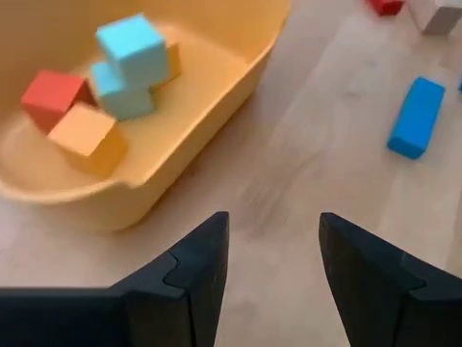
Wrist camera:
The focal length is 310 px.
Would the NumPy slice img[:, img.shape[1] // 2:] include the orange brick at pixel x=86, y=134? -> No.
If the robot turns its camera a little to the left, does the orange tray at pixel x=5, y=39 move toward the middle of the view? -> Yes.
